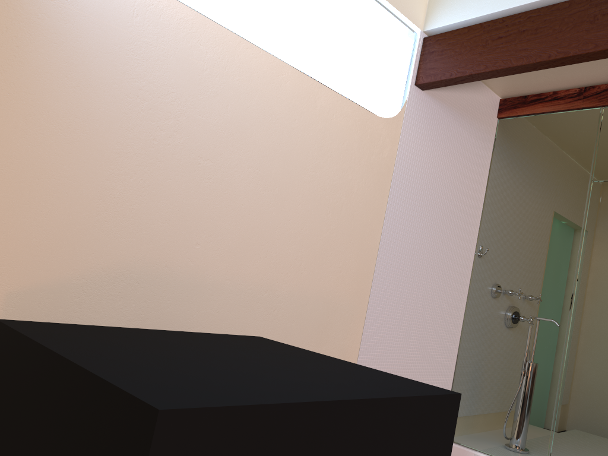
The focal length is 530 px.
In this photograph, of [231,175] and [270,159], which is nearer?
[231,175]

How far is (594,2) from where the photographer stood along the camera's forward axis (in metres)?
2.40

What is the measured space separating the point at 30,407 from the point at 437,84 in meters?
2.61

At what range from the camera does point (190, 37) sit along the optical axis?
78.7 inches

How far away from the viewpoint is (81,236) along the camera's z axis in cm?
174

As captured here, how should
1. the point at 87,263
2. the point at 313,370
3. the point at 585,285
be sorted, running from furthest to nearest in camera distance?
the point at 585,285
the point at 87,263
the point at 313,370

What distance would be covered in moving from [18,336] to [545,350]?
2.94 metres

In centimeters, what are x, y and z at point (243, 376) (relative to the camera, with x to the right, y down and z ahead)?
(-13, 26, 109)

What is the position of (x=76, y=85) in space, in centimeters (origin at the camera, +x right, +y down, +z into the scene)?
(-74, -53, 171)

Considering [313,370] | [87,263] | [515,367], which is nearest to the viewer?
[313,370]

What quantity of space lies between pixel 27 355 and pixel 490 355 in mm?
2964

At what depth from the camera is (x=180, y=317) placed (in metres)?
2.03

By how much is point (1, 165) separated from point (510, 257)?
295 cm

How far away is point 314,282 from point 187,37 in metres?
1.21

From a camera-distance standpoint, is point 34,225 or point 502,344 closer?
point 34,225

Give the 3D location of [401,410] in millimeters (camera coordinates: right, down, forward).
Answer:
(214, 356, 1160)

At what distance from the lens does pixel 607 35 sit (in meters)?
2.32

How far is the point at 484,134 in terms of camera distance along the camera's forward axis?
3.61 metres

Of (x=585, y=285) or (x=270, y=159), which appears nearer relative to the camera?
(x=270, y=159)

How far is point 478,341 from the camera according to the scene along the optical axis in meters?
3.49

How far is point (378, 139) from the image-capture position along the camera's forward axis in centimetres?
281

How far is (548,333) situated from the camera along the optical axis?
3.20 m

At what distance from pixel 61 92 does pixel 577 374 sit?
2.99 meters
